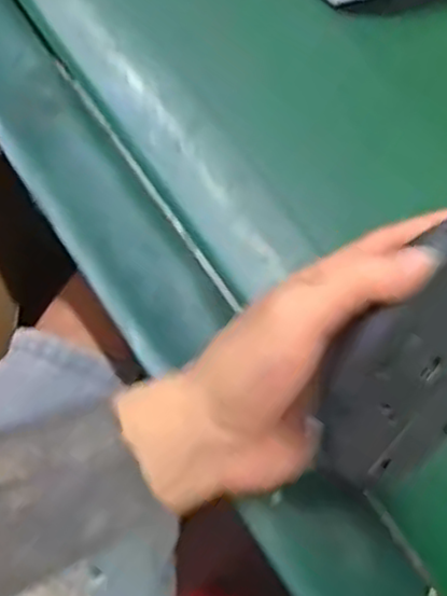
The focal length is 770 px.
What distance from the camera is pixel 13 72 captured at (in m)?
0.430

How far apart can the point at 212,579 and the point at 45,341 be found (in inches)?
24.77

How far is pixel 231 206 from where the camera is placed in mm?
415

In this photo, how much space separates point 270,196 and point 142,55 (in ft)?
0.370

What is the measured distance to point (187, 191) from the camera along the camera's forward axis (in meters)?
0.416

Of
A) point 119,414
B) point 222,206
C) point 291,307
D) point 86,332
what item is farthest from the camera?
point 86,332

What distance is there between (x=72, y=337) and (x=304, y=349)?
0.212 meters

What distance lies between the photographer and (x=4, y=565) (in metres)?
0.332

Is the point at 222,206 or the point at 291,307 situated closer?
the point at 291,307

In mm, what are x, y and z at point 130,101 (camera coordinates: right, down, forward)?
(-52, -109, 423)

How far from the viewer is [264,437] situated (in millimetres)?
321

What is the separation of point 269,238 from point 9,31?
7.66 inches

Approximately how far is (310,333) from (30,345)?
0.794ft

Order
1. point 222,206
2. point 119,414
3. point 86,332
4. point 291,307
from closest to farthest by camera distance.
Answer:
point 291,307 → point 119,414 → point 222,206 → point 86,332

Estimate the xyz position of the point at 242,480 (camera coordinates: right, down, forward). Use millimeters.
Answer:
(8, 73, 330)

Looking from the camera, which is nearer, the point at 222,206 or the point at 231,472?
the point at 231,472

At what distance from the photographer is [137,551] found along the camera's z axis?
464mm

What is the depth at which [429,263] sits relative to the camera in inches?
11.19

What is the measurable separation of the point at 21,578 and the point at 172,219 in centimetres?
18.2

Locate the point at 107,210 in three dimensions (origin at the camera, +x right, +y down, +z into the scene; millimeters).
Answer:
(-61, -46, 408)

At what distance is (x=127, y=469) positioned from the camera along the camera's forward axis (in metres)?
0.320

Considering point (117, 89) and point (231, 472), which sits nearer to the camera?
point (231, 472)

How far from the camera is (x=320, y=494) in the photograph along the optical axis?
38.4 centimetres
